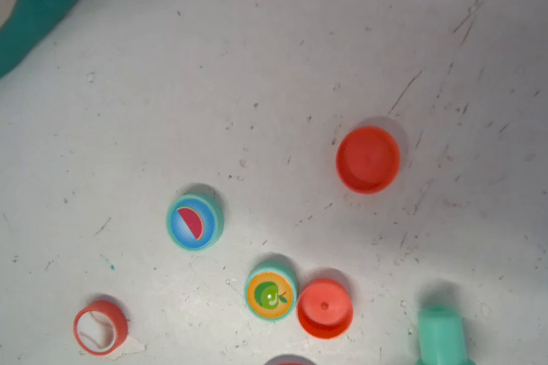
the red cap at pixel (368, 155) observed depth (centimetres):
15
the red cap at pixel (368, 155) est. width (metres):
0.03
